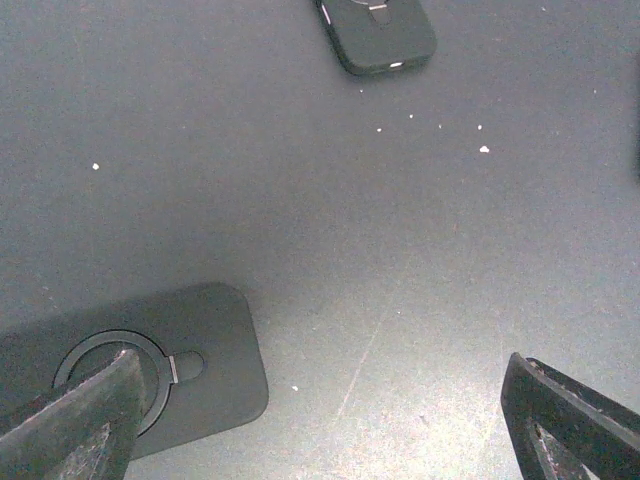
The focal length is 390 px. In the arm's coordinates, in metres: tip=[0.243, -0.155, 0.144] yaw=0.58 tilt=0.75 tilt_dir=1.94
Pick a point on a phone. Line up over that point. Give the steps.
Phone: at (378, 35)
Going straight down, the gripper lands at: (279, 365)
Error right in the picture ≈ 0.061 m
Error up in the picture ≈ 0.227 m
Picture right, in the arm's axes = (cos(yaw), sin(yaw)) = (cos(0.58), sin(0.58)) = (0.836, 0.548)
Picture up, in the arm's axes = (-sin(yaw), cos(yaw)) = (-0.548, 0.836)
Move = error right × picture right + error up × picture up = 0.061 × (0.836, 0.548) + 0.227 × (-0.548, 0.836) = (-0.073, 0.223) m
Goal = tip + move = (0.243, -0.155) + (-0.073, 0.223) = (0.170, 0.068) m
Distance to move = √((-0.073)² + 0.223²) = 0.235 m
Lined up before the move (within 0.02 m)? 0.235 ≥ 0.02, so no
